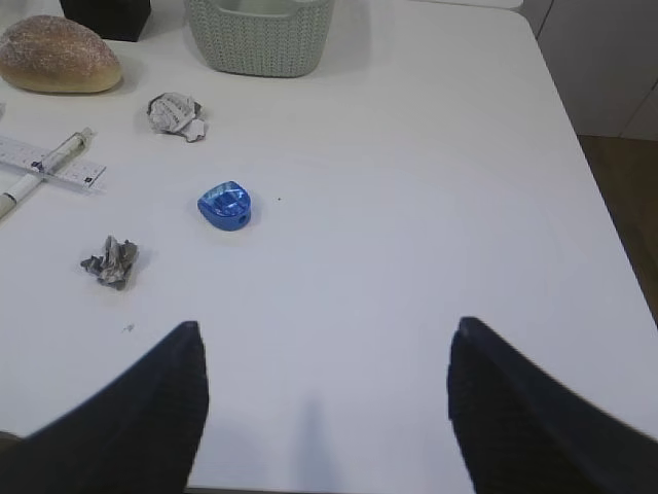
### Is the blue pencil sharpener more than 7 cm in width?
No.

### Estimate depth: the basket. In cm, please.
49.2 cm.

